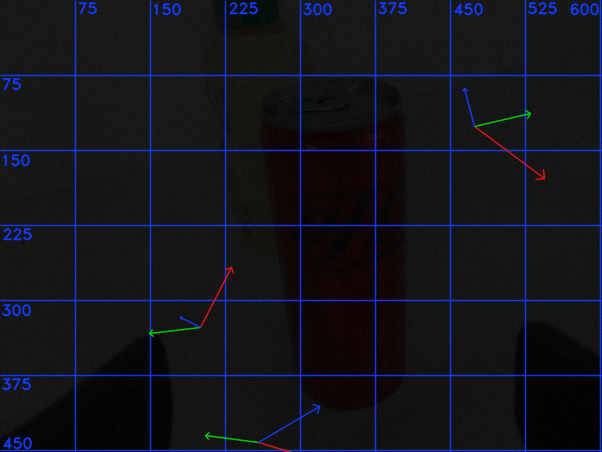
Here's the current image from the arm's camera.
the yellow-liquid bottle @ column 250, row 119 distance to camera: 34.4 centimetres
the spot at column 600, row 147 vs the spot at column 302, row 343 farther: The spot at column 600, row 147
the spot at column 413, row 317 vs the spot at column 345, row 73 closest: The spot at column 413, row 317
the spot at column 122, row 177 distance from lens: 54.8 centimetres
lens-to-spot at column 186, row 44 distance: 51.8 centimetres
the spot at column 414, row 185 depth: 47.4 centimetres
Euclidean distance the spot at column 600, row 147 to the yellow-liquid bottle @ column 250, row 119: 34.1 centimetres
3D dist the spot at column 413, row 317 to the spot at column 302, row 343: 9.6 centimetres
